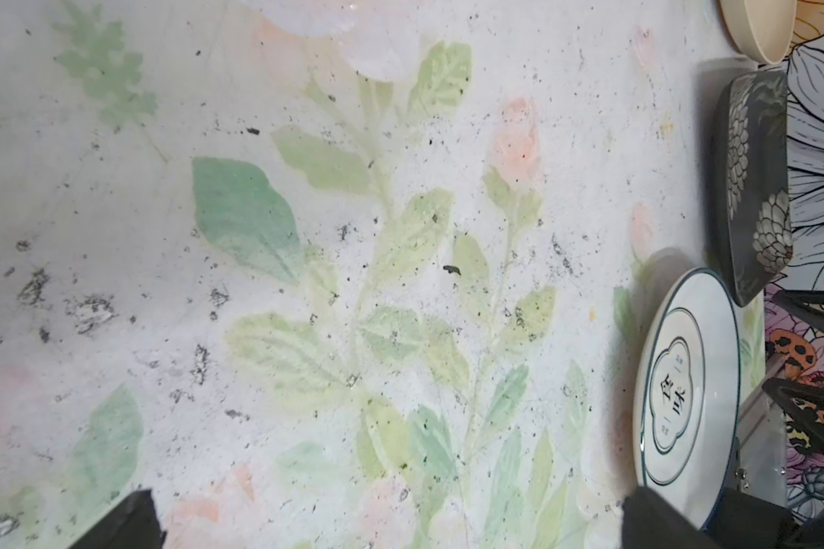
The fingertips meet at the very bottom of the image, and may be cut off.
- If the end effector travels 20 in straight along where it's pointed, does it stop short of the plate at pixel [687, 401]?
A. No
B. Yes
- A
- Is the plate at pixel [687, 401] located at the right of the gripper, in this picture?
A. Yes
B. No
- A
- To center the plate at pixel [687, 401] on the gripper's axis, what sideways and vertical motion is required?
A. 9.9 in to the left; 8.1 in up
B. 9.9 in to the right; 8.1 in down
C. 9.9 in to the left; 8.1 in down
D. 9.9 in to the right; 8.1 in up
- B
